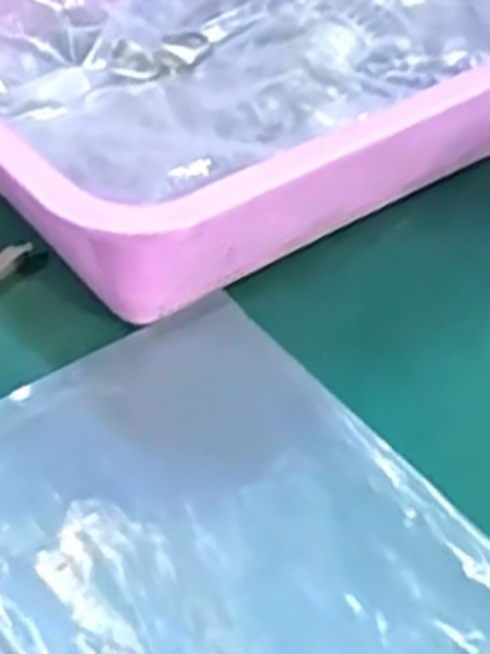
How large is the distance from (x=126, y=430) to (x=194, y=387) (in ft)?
0.098

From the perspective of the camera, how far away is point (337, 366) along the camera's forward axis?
0.417m

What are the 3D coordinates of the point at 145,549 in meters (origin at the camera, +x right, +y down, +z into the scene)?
(-0.031, 0.070, 0.349)

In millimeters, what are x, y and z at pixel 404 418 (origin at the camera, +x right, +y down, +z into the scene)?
(58, 34, 405)

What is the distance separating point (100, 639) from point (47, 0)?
28.3 cm

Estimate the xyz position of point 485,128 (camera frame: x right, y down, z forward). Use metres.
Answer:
(0.099, -0.082, 0.458)

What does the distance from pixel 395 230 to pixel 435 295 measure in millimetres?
37

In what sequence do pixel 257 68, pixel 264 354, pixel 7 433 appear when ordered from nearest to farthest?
pixel 7 433 → pixel 264 354 → pixel 257 68

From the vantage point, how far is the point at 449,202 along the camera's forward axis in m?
0.481

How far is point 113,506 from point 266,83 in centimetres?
18.6

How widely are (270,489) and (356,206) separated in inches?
5.32

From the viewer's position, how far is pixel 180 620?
33.5 centimetres

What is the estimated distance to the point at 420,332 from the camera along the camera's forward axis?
1.410 ft

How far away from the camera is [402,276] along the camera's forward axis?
0.445 metres

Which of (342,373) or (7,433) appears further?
(342,373)

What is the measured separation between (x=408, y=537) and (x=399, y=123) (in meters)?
0.142

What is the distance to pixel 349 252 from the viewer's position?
1.486 ft

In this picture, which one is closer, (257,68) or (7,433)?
(7,433)

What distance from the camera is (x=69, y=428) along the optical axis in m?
0.379

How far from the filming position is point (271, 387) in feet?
1.310

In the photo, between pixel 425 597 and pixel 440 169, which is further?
pixel 440 169

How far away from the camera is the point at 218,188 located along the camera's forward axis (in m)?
0.355

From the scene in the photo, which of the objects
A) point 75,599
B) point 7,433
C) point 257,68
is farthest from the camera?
point 257,68
